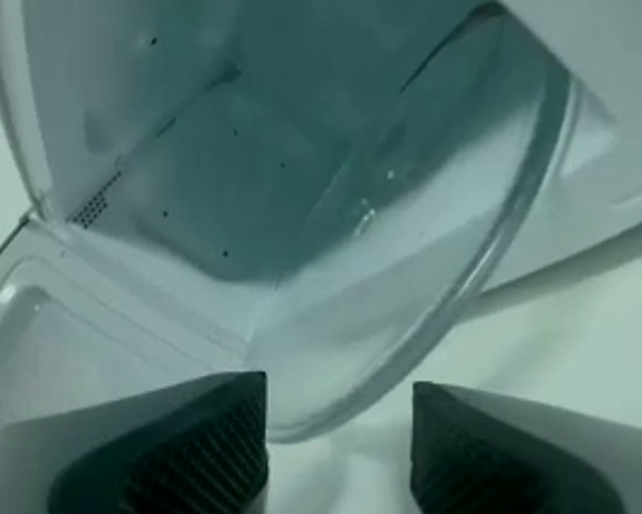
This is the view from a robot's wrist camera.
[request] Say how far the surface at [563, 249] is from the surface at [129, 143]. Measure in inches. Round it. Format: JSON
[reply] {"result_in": 13}
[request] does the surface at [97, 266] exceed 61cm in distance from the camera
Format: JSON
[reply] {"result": false}
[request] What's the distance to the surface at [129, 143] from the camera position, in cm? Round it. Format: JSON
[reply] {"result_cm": 30}
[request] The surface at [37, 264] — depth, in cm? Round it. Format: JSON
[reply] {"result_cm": 25}
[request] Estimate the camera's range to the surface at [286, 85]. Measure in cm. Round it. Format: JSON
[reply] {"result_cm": 40}
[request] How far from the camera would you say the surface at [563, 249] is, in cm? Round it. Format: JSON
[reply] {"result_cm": 10}
